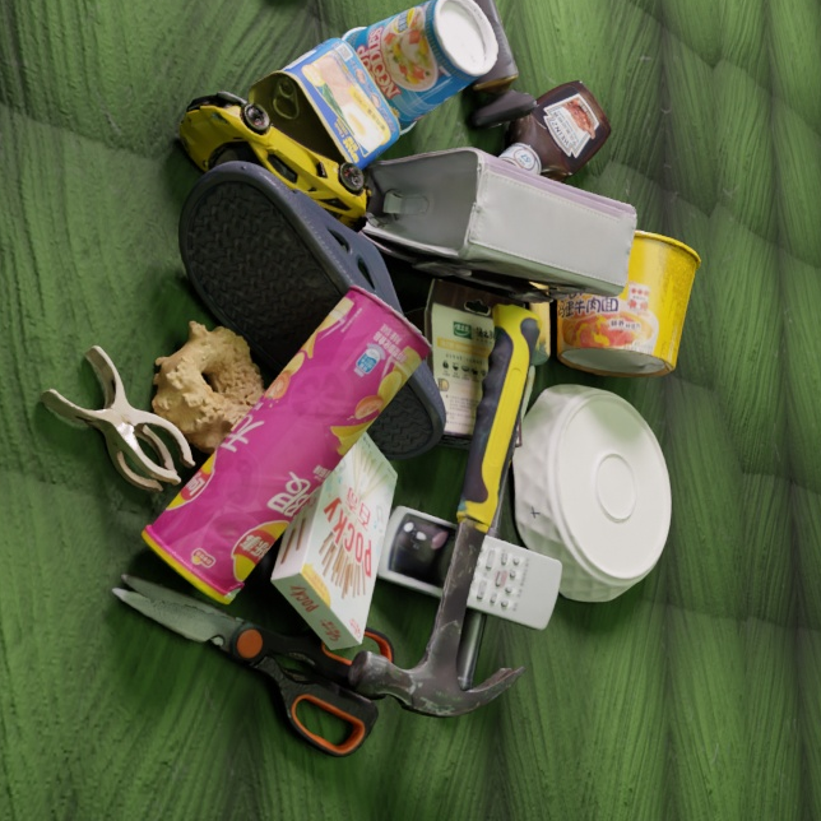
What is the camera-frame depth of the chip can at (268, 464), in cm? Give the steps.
Opposite edges: (401, 314), (180, 575)
True size parallel to the image plane ≈ 22.1 cm
Size in pixels = √((401 - 180)² + (575 - 314)²) = 342 px
Focal length ≈ 1170 px
Depth = focal length × true size / size in pixels = 1170 × 22.1 / 342 = 75.6 cm
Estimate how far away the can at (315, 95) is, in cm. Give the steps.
Opposite edges: (292, 61), (364, 168)
True size parallel to the image plane ≈ 10.1 cm
Size in pixels = √((364 - 292)² + (168 - 61)²) = 129 px
Depth = focal length × true size / size in pixels = 1170 × 10.1 / 129 = 91.6 cm
